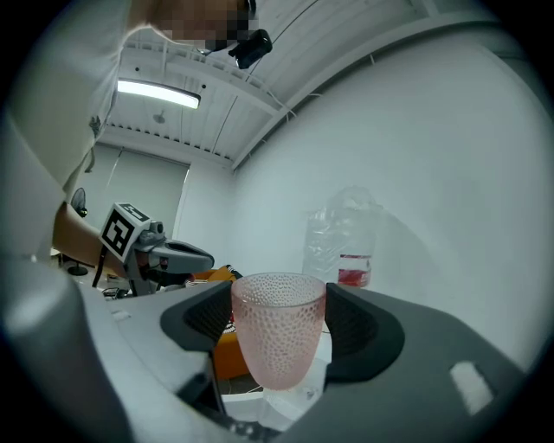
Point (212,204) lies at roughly 9 ft from the camera.
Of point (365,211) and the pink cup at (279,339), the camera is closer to the pink cup at (279,339).
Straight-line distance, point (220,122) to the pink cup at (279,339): 9 ft.
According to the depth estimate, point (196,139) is 7 ft from the camera.
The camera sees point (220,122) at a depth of 6 ft.
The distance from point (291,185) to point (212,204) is 7 ft.
